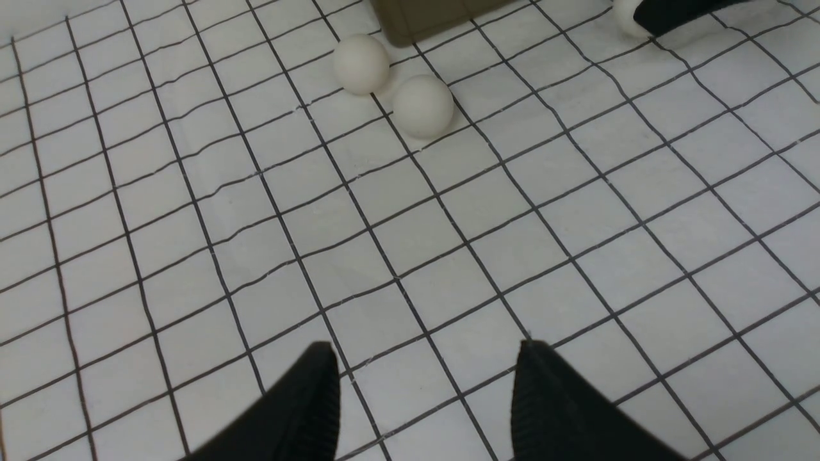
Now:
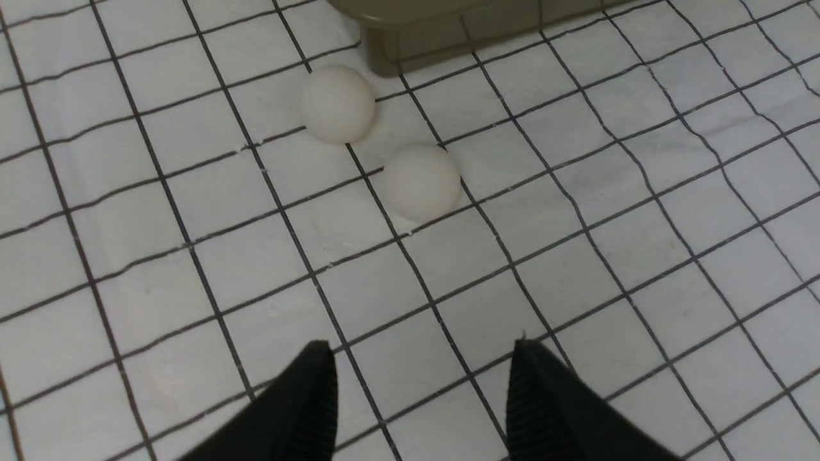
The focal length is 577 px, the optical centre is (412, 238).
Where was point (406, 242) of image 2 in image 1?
[417, 156]
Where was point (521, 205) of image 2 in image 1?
[510, 120]
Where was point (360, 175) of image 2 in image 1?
[382, 115]
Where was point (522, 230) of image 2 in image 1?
[510, 137]
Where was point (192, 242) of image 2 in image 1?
[262, 170]
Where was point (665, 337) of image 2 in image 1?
[638, 205]
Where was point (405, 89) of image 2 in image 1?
[417, 54]
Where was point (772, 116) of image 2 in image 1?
[740, 26]
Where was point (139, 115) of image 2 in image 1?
[227, 96]
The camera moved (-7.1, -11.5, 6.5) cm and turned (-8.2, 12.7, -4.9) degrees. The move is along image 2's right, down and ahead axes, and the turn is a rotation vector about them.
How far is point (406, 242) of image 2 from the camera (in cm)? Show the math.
In image 1: (417, 156)
Lens distortion: small
Corrected for the turn = (417, 156) rotated by (8.2, -12.7, 4.9) degrees = (296, 61)
Disparity in y = 61 - 242 = -181 px
Pixels from centre = 61 - 238 = -177 px
Depth = (focal length · move down - pixels from centre · move ahead) / disparity = (577 · (-11.5) - (-177) · 6.5) / (-181) = (-6635.5 - (-1150.5)) / (-181) = -5485 / (-181) = 30.3 cm
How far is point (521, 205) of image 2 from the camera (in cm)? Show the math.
In image 1: (510, 120)
Lens distortion: small
Corrected for the turn = (510, 120) rotated by (8.2, -12.7, 4.9) degrees = (396, 37)
Disparity in y = 37 - 205 = -168 px
Pixels from centre = 37 - 238 = -201 px
Depth = (focal length · move down - pixels from centre · move ahead) / disparity = (577 · (-11.5) - (-201) · 6.5) / (-168) = (-6635.5 - (-1306.5)) / (-168) = -5329 / (-168) = 31.7 cm
